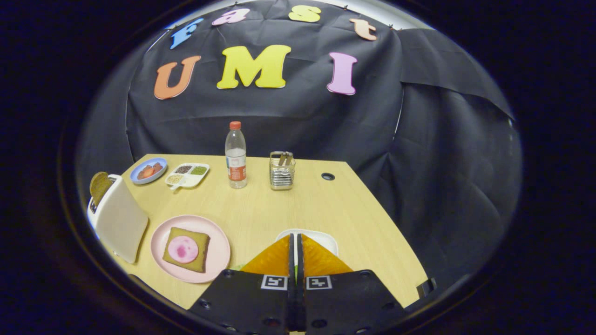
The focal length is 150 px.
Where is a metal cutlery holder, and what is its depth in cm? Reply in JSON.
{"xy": [282, 171], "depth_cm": 47.1}
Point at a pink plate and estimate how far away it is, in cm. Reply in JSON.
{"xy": [219, 260], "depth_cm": 21.1}
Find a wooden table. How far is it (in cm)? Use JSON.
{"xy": [298, 204], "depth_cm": 43.4}
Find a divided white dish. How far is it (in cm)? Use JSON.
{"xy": [187, 175], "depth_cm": 43.6}
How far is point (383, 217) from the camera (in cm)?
40.2
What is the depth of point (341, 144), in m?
0.85
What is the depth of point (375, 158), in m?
0.89
